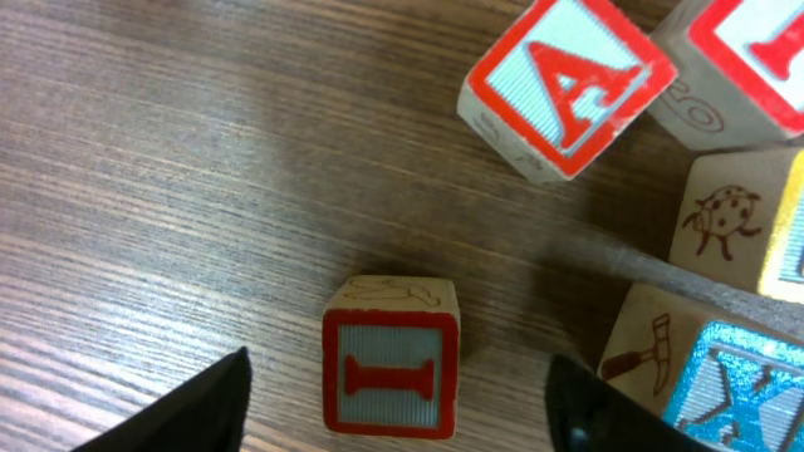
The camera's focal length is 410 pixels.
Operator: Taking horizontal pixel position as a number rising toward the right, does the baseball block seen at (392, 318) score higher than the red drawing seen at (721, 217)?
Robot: no
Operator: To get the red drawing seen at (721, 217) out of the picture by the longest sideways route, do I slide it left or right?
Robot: left
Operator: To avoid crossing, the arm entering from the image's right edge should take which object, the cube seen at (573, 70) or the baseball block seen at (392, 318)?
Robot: the cube
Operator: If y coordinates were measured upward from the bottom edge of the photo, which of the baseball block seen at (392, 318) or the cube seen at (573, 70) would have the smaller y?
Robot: the baseball block
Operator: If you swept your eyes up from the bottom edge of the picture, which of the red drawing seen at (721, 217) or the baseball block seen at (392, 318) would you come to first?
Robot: the baseball block
